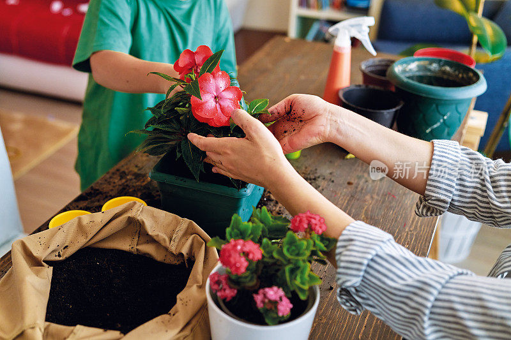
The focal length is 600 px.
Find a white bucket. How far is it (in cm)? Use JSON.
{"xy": [456, 237], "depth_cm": 189.9}
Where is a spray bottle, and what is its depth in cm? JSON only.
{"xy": [345, 53], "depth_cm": 140.0}
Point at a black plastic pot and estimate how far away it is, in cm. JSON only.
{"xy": [372, 103], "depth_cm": 138.6}
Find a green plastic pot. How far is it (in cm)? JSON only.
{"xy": [204, 198], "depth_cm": 104.4}
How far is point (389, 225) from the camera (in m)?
1.15
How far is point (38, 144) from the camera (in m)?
2.55
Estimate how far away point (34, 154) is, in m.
2.49
